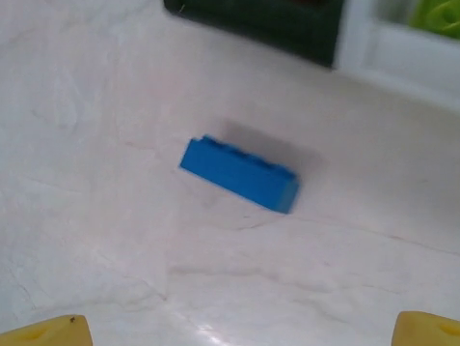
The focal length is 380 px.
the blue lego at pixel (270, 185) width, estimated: 2.2 cm
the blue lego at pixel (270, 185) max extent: 6.7 cm
